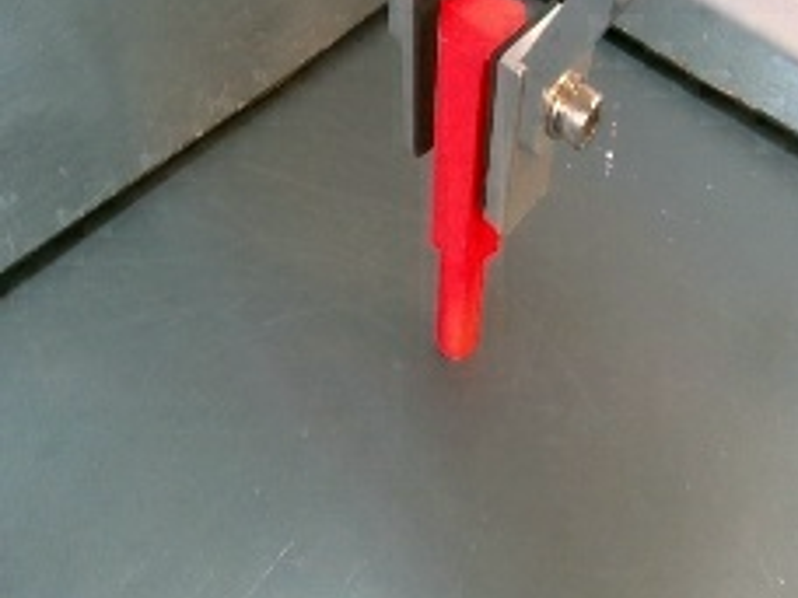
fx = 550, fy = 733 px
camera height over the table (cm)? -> It's 16.8 centimeters up.
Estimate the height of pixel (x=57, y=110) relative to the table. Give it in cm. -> Its height is 3.2 centimeters.
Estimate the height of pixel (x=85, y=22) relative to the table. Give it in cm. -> Its height is 4.6 centimeters.
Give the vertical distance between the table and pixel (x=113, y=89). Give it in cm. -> It's 2.9 centimeters up.
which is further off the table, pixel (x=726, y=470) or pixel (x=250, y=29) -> Pixel (x=250, y=29) is higher.
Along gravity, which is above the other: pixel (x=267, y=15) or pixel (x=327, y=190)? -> Pixel (x=267, y=15) is higher.
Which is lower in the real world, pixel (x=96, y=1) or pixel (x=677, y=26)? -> It's pixel (x=677, y=26).
